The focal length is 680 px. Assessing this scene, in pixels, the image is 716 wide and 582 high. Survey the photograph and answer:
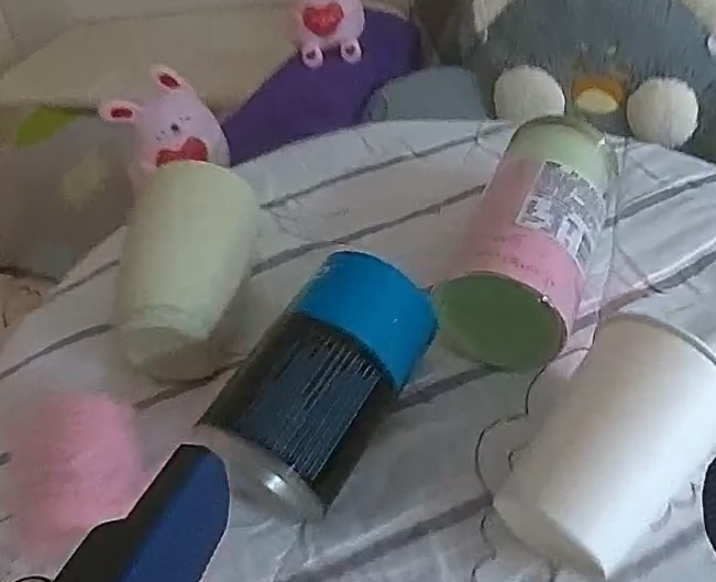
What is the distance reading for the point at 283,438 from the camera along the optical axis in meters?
0.26

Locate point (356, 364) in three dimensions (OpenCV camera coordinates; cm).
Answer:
(-0.1, 3.0, 27.9)

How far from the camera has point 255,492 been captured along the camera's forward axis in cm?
27.3

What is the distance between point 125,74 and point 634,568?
1380mm

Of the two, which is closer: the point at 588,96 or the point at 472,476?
the point at 472,476

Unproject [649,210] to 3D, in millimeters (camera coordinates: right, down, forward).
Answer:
(175, -49, 383)

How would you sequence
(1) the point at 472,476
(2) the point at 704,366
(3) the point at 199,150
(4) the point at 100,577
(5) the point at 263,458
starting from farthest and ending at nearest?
(3) the point at 199,150
(1) the point at 472,476
(5) the point at 263,458
(2) the point at 704,366
(4) the point at 100,577

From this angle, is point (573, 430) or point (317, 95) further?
point (317, 95)

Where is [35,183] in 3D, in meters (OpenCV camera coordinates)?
(-0.602, -0.192, 1.148)

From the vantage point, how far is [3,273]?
3.994 feet

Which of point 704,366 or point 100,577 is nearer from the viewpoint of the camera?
point 100,577

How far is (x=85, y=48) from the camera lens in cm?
153.4

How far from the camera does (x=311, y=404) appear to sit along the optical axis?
26.4cm

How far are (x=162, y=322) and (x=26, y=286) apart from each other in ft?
3.27

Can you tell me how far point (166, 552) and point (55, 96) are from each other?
148.7cm

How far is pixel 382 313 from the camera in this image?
11.58 inches

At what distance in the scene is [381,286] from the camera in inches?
11.80

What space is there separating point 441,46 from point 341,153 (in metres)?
0.61

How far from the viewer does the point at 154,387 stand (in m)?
0.36

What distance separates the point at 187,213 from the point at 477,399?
0.584ft

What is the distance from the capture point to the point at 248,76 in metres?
1.21

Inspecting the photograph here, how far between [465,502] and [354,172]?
258mm

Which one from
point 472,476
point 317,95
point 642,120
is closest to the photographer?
point 472,476
